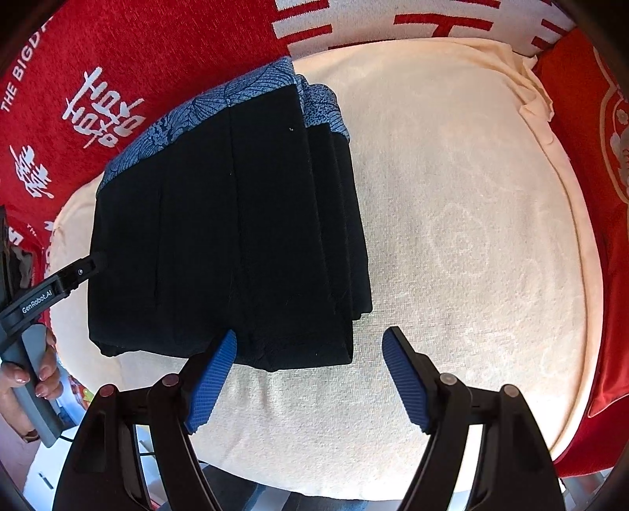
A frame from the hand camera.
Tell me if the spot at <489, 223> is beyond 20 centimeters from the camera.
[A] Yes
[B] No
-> B
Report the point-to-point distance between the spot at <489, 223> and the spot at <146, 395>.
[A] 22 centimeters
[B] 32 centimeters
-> A
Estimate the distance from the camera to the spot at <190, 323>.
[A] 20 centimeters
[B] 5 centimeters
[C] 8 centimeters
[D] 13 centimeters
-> D
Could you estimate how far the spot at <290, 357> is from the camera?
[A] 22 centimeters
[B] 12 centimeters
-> B
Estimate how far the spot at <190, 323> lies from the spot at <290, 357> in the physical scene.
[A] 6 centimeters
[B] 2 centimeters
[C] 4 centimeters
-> A
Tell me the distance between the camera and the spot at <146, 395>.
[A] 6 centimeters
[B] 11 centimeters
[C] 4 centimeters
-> A
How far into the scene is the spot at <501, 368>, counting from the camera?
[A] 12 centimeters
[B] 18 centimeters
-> A
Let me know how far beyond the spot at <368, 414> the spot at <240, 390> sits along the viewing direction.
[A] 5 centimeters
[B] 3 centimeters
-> B
